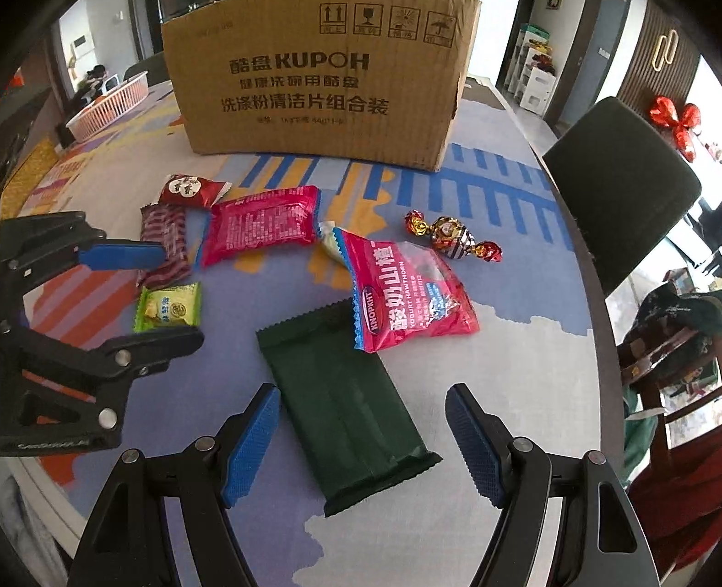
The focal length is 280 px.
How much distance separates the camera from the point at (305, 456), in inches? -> 4.3in, roughly.
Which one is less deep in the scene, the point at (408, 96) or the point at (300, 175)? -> That's the point at (408, 96).
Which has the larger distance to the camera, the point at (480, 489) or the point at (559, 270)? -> Probably the point at (559, 270).
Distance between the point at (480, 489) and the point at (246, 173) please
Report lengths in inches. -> Looks like 10.0in.
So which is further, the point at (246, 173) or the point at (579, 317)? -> I'd go with the point at (246, 173).
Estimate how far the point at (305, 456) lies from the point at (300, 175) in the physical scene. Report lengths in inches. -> Somewhere around 7.6in.
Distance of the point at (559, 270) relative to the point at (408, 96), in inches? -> Somewhere around 6.4in.
